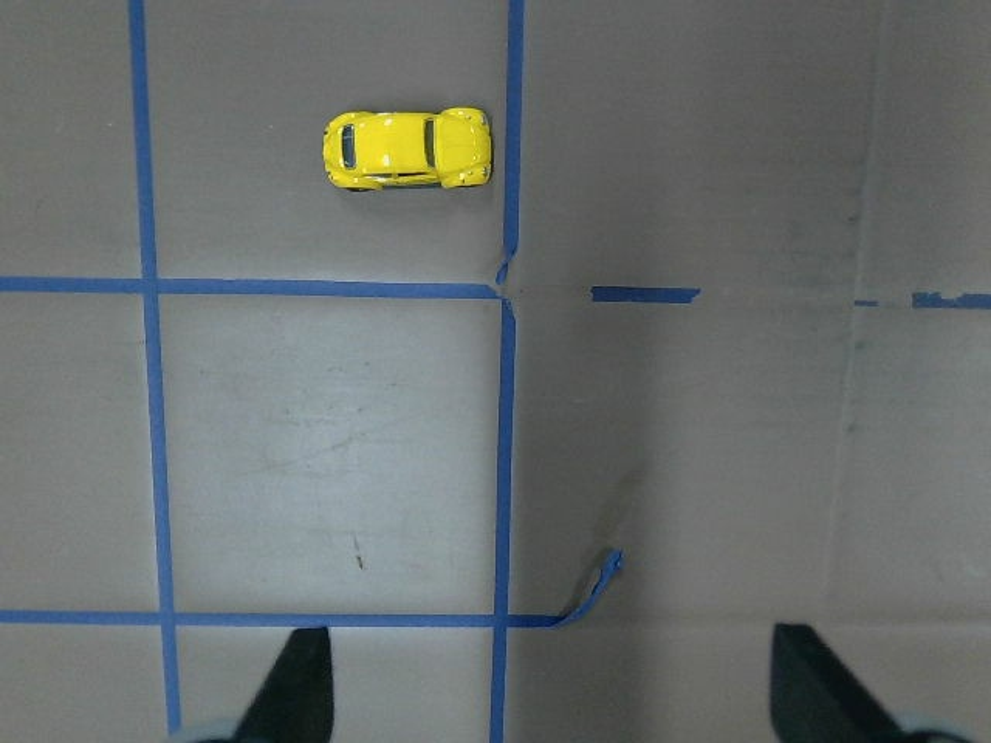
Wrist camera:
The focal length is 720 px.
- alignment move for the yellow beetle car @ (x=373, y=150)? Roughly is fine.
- Left: 88 mm; up: 162 mm
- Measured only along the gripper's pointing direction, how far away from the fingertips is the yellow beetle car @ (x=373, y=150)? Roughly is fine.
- 288 mm
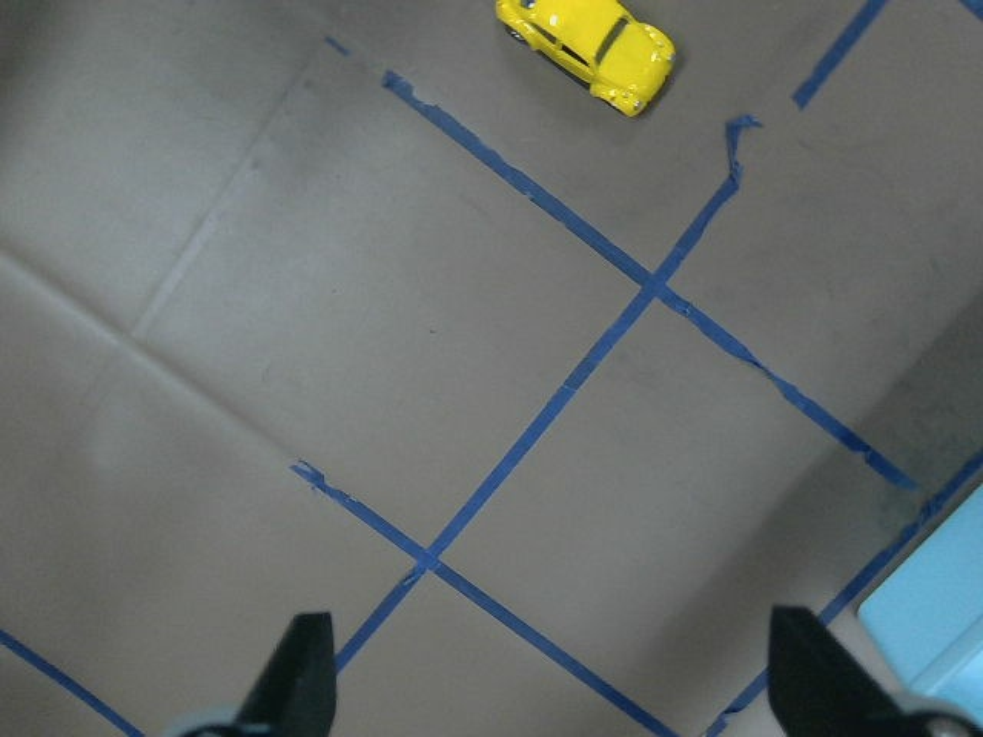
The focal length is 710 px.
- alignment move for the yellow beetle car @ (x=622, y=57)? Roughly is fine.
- Right: 59 mm; up: 211 mm
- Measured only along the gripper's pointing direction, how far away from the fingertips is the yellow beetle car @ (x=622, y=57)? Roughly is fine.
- 261 mm
